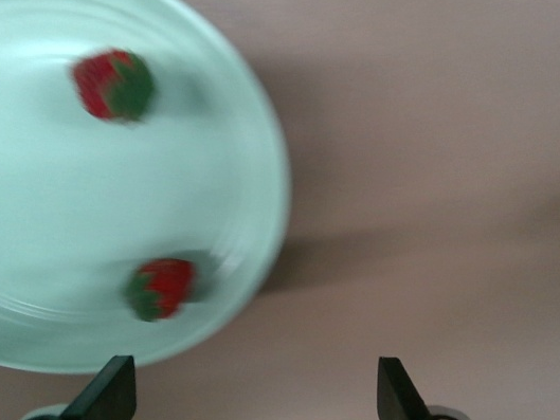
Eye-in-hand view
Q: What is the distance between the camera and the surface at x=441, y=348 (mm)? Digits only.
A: 295
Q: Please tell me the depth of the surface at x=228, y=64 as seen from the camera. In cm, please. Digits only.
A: 17.9
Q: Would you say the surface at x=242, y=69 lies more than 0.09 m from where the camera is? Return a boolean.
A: true
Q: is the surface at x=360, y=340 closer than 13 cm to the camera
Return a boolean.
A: false
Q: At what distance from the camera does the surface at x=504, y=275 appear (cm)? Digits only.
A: 28.0
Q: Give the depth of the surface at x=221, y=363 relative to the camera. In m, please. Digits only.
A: 0.265
